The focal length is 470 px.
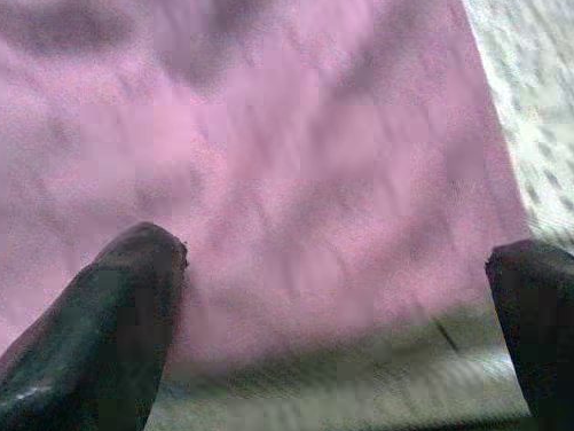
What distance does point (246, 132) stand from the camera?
11.3cm

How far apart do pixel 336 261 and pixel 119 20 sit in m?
0.077

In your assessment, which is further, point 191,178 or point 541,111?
point 541,111

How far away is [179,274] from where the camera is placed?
0.297ft

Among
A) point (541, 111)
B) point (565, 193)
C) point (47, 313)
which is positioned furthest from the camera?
point (541, 111)

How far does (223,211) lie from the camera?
0.108 m

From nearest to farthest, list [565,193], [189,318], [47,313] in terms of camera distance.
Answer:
[47,313] < [189,318] < [565,193]

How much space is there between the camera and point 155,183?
0.108 meters

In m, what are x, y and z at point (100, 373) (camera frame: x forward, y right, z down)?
(0.061, -0.025, 0.021)

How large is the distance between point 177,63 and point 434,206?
0.074 metres

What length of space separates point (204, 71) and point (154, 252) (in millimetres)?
53

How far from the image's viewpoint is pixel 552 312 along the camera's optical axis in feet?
0.243

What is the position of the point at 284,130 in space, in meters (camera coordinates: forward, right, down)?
(0.114, 0.000, -0.021)

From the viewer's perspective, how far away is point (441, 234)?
12.0cm

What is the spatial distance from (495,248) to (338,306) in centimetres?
3.8

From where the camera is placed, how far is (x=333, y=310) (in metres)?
0.110

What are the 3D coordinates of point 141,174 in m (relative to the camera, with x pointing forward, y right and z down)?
(0.107, -0.033, -0.009)

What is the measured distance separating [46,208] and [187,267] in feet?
0.108

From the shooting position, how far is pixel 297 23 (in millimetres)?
118

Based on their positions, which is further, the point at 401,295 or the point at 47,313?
the point at 401,295

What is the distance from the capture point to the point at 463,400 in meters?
0.261

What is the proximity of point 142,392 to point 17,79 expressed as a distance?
7.6cm
